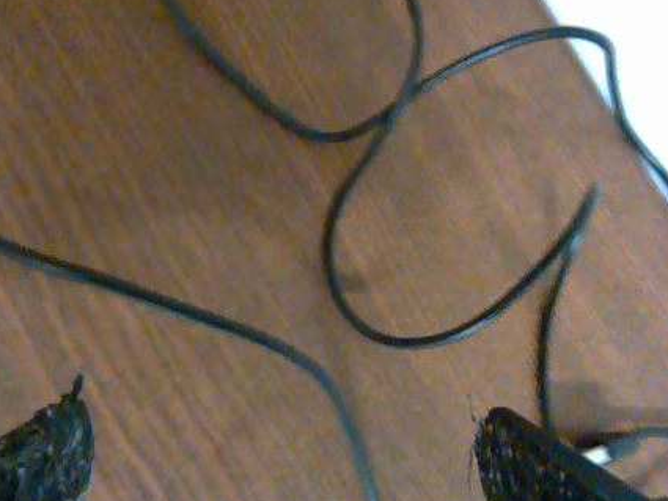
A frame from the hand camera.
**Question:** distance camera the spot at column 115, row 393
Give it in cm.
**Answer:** Roughly 14.3 centimeters.

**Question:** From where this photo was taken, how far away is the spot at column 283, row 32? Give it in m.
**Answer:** Roughly 0.187 meters.

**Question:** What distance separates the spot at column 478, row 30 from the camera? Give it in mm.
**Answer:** Roughly 220 millimeters.

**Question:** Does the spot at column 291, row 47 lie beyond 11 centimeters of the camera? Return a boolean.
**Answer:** True

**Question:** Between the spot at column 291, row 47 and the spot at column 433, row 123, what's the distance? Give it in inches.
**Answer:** Roughly 2.4 inches.

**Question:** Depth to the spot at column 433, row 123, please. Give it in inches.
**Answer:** Roughly 7.9 inches.

